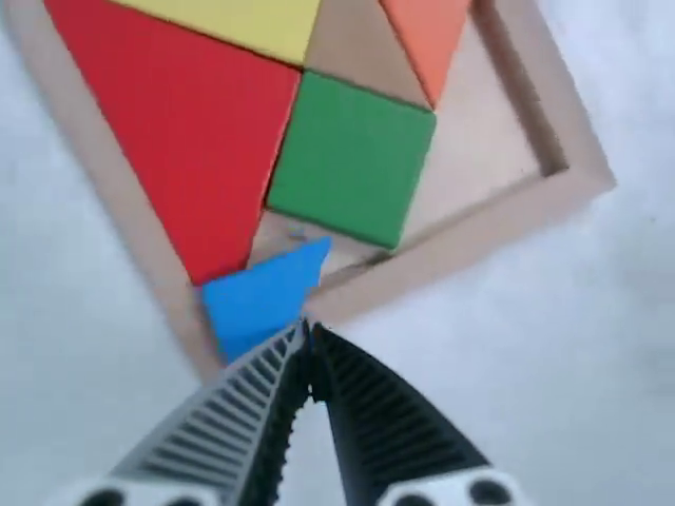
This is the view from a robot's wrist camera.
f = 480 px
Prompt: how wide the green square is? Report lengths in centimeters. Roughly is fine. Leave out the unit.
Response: 3

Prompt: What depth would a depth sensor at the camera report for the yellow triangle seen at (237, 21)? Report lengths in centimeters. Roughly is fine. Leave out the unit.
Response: 11

